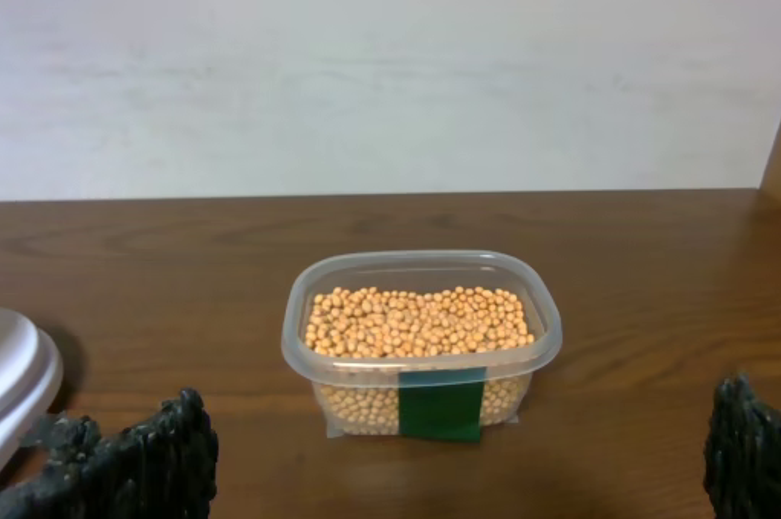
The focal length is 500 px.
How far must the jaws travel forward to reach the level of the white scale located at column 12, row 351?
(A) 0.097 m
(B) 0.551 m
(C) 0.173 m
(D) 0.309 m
C
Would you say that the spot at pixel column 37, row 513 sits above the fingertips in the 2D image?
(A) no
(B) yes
A
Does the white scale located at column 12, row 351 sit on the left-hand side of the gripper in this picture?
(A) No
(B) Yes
B
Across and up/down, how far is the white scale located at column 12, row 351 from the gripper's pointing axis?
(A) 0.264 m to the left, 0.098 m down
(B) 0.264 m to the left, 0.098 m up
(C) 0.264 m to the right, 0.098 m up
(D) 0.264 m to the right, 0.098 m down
A
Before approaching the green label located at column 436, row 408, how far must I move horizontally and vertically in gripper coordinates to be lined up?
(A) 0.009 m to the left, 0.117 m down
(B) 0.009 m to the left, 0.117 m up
A
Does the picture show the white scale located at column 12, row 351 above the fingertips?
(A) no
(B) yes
B
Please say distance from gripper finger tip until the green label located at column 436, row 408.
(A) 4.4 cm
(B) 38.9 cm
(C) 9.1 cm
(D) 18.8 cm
D
